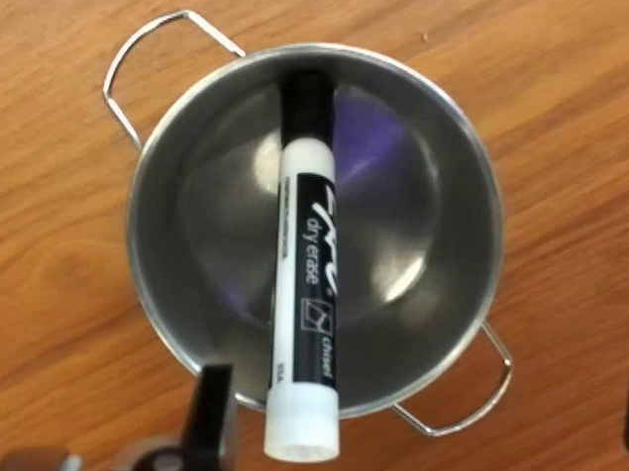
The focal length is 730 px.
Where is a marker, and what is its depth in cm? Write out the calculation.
Pixel: (304, 273)
Endpoints: (277, 265), (336, 267)
Size in the image = sqrt((336 - 277)^2 + (267 - 265)^2) = 59 px
Real size ≈ 1.7 cm
Depth = focal length * real size / size in the image = 730 * 1.7 / 59 = 21.0 cm
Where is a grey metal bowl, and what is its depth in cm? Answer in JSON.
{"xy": [463, 234], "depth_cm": 21.6}
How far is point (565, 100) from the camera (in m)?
0.244
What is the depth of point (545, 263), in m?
0.257
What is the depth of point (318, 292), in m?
0.201
